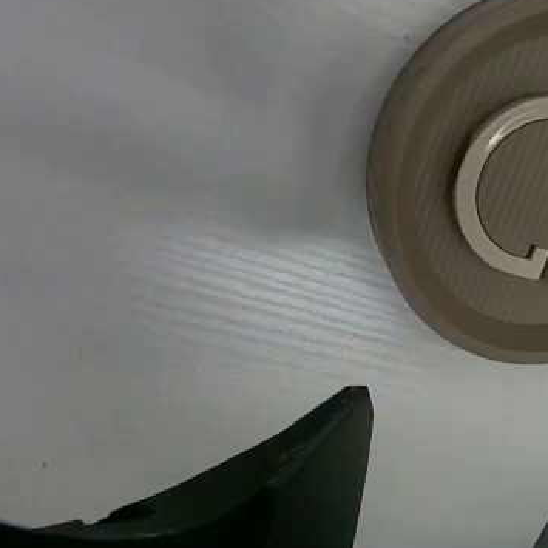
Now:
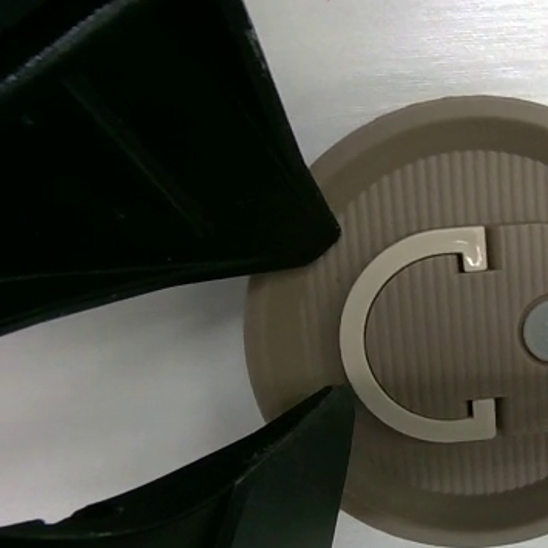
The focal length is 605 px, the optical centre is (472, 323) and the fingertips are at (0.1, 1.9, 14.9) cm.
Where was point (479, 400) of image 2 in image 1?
[540, 248]
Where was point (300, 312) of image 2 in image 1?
[436, 120]
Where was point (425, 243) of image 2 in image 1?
out of view
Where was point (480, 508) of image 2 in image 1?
[497, 329]
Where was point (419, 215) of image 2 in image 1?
out of view
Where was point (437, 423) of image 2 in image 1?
[503, 254]
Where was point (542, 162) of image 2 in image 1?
out of view
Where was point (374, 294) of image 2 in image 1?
[510, 130]
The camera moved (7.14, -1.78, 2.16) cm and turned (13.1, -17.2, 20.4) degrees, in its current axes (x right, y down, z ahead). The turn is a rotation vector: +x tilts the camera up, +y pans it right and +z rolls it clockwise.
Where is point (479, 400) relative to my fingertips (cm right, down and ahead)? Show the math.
In image 1: (540, 248)
Lens distortion: small
Without the rotation = (540, 248) rotated by (-13.1, 17.2, -20.4) degrees = (723, 330)
Disparity in x = 723 − 479 = 244 px
Pixels from centre = 723 − 472 = 251 px
Depth = (focal length × move right − pixels from centre × move ahead) / disparity = (605 × 7.14 − 251 × 2.16) / 244 = (4319.7 − 542.16) / 244 = 3777.54 / 244 = 15.5 cm
Right of the camera = (x − centre x) × depth / focal length = (479 − 472) × 15.5 / 605 = 0.2 cm
Down from the camera = (y − centre y) × depth / focal length = (400 − 323) × 15.5 / 605 = 2.0 cm
Offset = (right, down, depth) − fingertips = (0.2, 2.0, 15.5) − (0.1, 1.9, 14.9) = (0.1, 0.1, 0.6) cm
Between the fingers? yes
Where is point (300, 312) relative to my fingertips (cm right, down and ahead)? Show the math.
In image 1: (436, 120)
Lens distortion: small
Without the rotation = (436, 120) rotated by (-13.1, 17.2, -20.4) degrees = (572, 254)
Disparity in x = 572 − 300 = 272 px
Pixels from centre = 572 − 472 = 100 px
Depth = (focal length × move right − pixels from centre × move ahead) / disparity = (605 × 7.14 − 100 × 2.16) / 272 = (4319.7 − 216) / 272 = 4103.7 / 272 = 15.1 cm
Right of the camera = (x − centre x) × depth / focal length = (300 − 472) × 15.1 / 605 = -4.3 cm
Down from the camera = (y − centre y) × depth / focal length = (312 − 323) × 15.1 / 605 = -0.3 cm
Offset = (right, down, depth) − fingertips = (-4.3, -0.3, 15.1) − (0.1, 1.9, 14.9) = (-4.4, -2.2, 0.2) cm
Between the fingers? no
